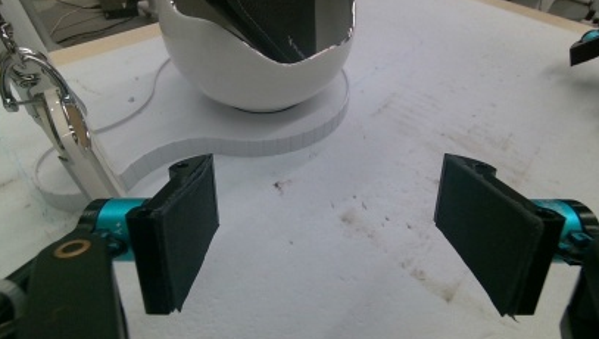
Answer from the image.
Quick one: depth of the flat white base plate at (281, 134)?
A) 86.3 centimeters
B) 35.9 centimeters
C) 55.7 centimeters
D) 23.1 centimeters
Answer: D)
Is it more than 10 centimeters from the camera to the white bowl at (252, 74)?
A) No
B) Yes
Answer: B)
Can you estimate how far the flat white base plate at (281, 134) is from the white bowl at (252, 74)?
A) 5.4 centimeters
B) 2.5 centimeters
Answer: A)
Distance of the spot at pixel (262, 294) from camera < 20 centimeters?
A) No
B) Yes
Answer: B)
Between the metal hook at (31, 83) and the spot at pixel (162, 258), which is nearer the lens?
A) the spot at pixel (162, 258)
B) the metal hook at (31, 83)
Answer: A)
i need the depth for the spot at pixel (71, 240)
A) 6.8 centimeters
B) 3.4 centimeters
Answer: A)
camera to the spot at pixel (345, 74) distance pls
A) 93.4 centimeters
B) 29.5 centimeters
C) 43.3 centimeters
D) 63.6 centimeters
Answer: B)
